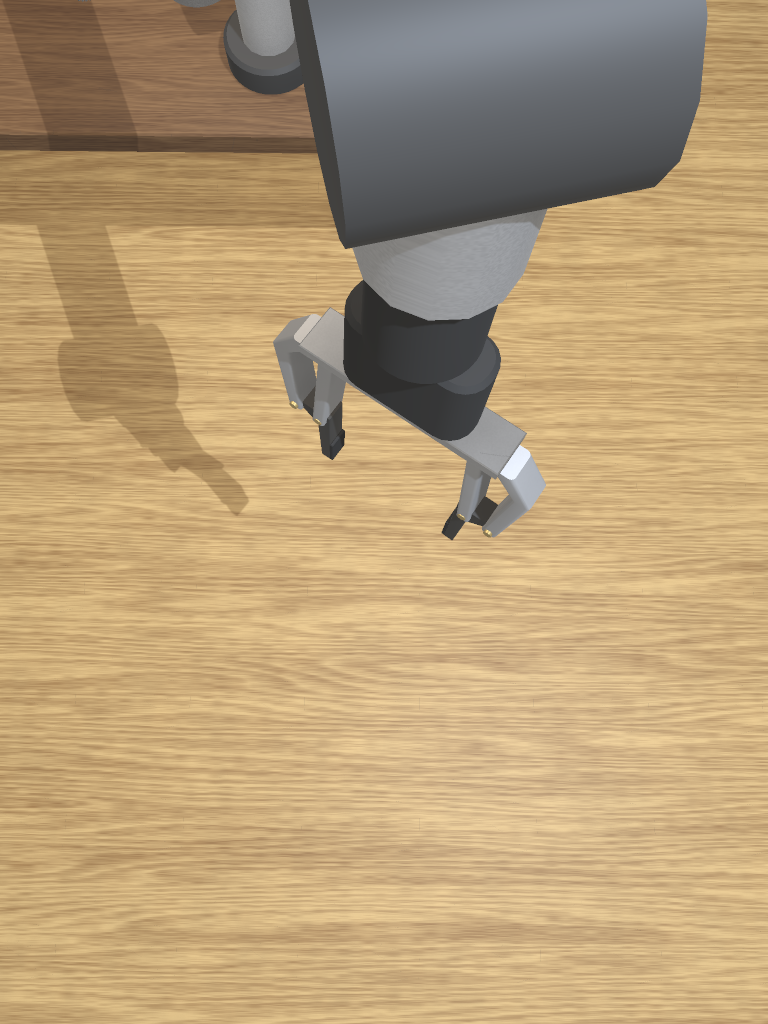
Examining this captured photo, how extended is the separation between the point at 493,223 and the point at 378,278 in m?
0.047

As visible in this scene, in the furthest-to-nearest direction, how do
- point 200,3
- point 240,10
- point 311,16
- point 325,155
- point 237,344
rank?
point 237,344
point 200,3
point 240,10
point 325,155
point 311,16

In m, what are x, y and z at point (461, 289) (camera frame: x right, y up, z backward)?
(0.021, 0.062, -0.241)

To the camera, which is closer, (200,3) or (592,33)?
(592,33)

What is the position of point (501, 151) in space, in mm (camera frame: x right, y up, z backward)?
(24, 74, -179)

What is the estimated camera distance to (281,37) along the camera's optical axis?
83.8 cm

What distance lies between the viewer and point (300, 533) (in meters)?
1.406

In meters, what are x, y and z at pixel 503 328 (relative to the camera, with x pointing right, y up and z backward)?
(0.203, 0.311, -1.481)

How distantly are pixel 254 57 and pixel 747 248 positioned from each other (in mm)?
1003

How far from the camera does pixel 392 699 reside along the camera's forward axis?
1.353 m

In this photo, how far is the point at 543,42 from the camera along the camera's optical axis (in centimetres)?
16.7

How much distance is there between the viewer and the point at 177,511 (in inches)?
55.64

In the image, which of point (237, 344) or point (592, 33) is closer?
point (592, 33)

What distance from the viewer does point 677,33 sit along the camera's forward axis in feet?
0.556

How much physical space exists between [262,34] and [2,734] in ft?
3.463

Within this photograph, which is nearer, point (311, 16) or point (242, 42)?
point (311, 16)

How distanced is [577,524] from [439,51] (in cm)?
128.7

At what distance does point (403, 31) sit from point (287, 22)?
30.30 inches

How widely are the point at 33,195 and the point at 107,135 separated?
752mm

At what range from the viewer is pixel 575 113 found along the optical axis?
0.576ft

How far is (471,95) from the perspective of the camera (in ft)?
0.558

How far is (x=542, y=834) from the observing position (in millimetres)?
1313

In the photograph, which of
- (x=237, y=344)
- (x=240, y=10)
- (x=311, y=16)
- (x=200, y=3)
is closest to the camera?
(x=311, y=16)
